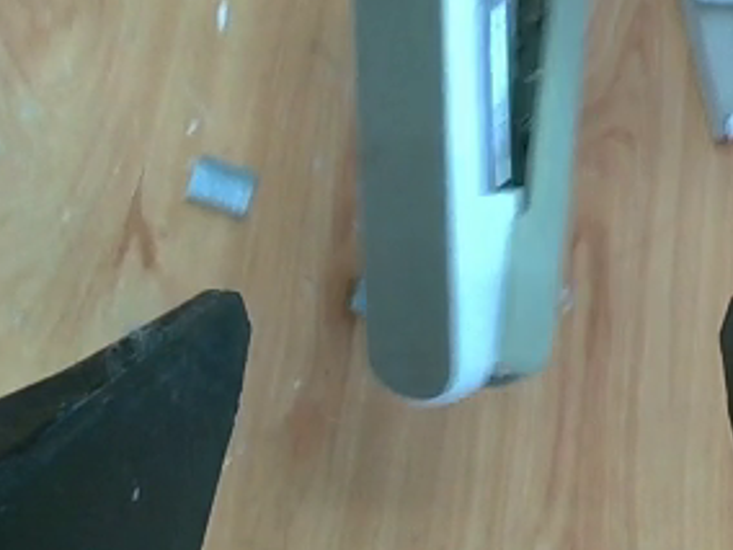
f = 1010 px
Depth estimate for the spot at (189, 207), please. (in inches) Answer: Around 12.1 in.
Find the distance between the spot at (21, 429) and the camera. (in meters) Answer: 0.100 m or so.
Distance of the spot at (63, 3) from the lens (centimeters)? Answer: The spot at (63, 3) sits about 29.8 cm away.
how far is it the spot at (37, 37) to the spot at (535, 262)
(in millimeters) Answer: About 162 mm.
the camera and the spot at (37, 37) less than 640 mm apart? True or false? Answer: true
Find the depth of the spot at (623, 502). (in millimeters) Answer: 358 mm or so.
